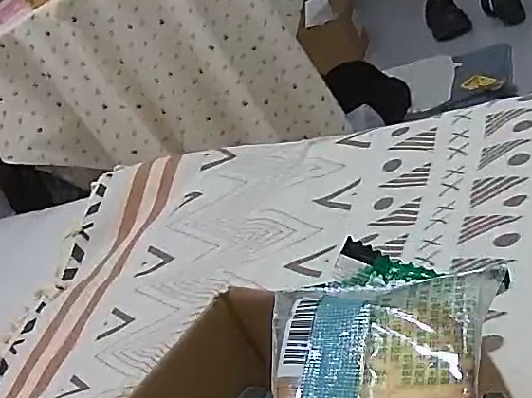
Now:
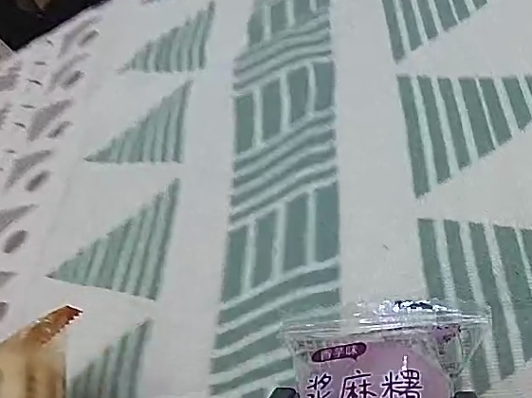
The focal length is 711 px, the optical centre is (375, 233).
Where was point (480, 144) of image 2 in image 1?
out of view
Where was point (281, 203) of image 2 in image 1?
out of view
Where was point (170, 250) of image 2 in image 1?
out of view
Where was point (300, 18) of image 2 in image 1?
out of view
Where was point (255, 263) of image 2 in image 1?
out of view
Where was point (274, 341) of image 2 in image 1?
out of view
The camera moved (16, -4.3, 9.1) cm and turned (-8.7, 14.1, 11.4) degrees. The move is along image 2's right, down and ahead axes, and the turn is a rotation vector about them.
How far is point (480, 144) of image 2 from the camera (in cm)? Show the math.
Same point in image 1: out of view, so can't triangulate
Estimated depth ≈ 25.4 cm
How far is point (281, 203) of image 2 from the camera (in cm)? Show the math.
Same point in image 1: out of view, so can't triangulate
Estimated depth ≈ 28.3 cm
